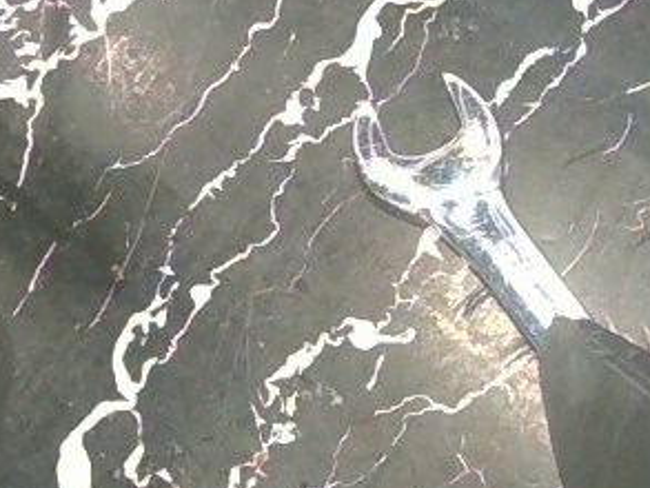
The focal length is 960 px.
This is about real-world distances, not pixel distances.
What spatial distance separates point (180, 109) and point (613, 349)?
0.239 metres

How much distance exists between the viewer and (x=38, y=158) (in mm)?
345

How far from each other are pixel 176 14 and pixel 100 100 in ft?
0.139

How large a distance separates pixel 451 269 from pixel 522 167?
4.0 cm

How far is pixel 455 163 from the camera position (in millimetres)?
308

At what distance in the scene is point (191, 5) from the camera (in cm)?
35.0

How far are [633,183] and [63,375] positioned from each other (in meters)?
0.194

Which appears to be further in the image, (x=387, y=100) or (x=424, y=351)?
(x=387, y=100)

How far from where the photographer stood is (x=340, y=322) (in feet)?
1.006

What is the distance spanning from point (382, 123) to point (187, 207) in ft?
0.237

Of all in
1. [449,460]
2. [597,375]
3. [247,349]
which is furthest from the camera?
[247,349]

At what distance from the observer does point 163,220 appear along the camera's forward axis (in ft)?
1.077

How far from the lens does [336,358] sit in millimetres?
304

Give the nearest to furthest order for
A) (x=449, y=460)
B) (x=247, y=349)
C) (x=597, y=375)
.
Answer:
1. (x=597, y=375)
2. (x=449, y=460)
3. (x=247, y=349)

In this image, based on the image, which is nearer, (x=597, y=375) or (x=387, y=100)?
(x=597, y=375)

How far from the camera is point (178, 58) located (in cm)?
34.4

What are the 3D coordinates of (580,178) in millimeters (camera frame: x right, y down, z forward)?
(79, -21, 304)

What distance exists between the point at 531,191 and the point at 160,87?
135mm

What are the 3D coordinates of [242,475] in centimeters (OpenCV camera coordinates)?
(-2.6, 7.2, 30.0)

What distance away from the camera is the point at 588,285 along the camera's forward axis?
0.967 feet

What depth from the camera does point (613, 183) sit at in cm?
30.2

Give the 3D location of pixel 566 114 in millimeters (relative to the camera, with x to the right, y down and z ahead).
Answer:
(77, -42, 311)
